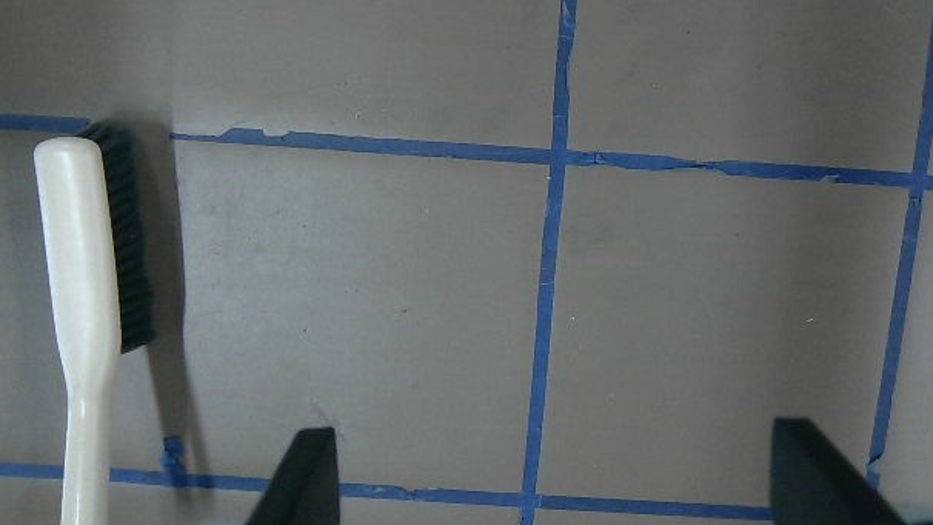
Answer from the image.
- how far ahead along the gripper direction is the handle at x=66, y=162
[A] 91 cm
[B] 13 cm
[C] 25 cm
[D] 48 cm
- [C] 25 cm
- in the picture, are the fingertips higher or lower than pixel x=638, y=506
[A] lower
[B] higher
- [B] higher
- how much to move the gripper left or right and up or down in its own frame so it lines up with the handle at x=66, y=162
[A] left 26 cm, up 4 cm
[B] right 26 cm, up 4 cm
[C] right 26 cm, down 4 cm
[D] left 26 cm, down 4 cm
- [A] left 26 cm, up 4 cm
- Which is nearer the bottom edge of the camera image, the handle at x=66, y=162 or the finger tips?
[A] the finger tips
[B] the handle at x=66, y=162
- [A] the finger tips
